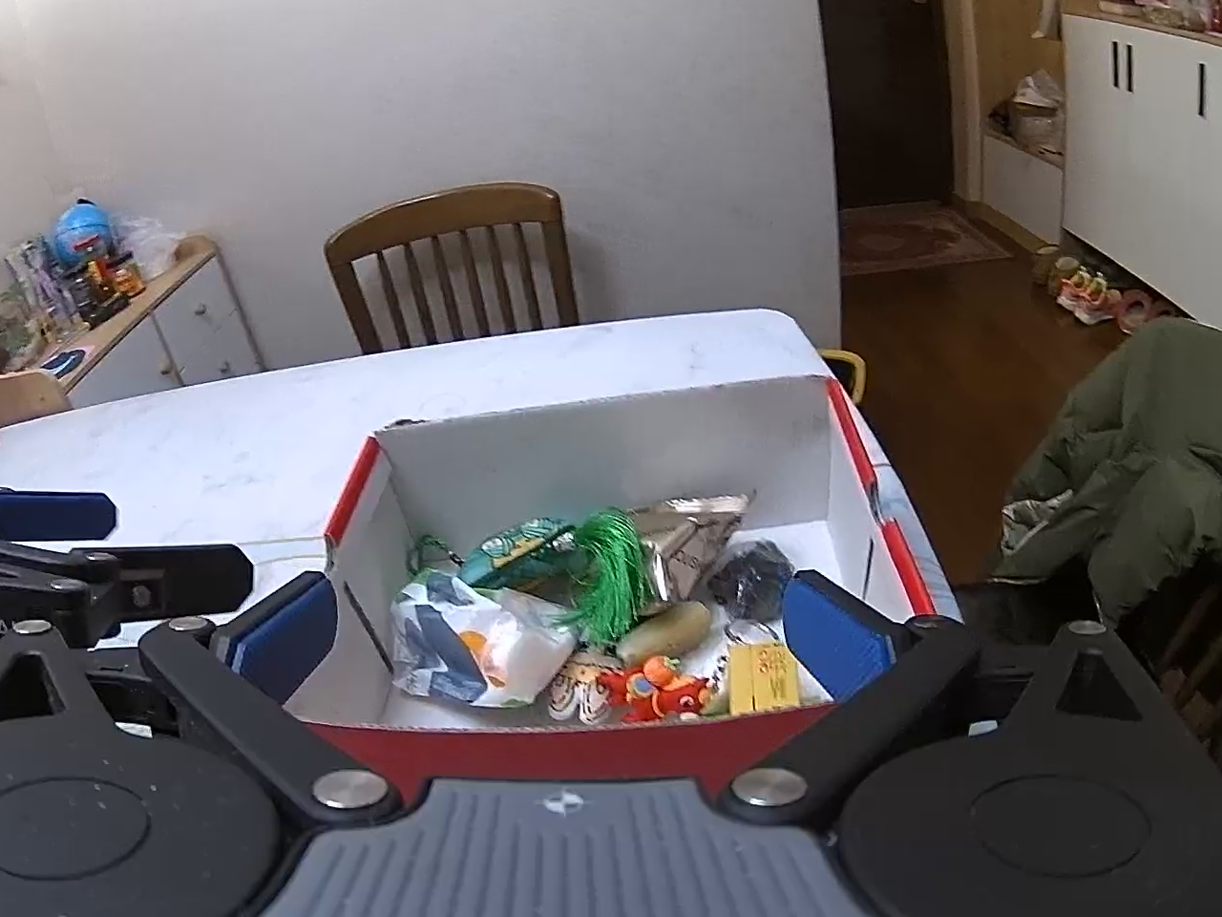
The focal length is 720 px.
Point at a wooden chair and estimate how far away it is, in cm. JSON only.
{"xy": [454, 268], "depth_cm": 133.2}
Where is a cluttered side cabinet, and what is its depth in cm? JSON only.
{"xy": [168, 316], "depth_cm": 116.9}
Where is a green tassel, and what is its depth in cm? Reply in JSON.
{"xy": [612, 560], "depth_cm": 36.5}
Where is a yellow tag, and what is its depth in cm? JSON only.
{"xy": [774, 679], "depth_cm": 28.4}
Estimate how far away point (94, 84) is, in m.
1.157
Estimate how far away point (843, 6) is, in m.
2.354
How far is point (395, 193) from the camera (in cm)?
131.7
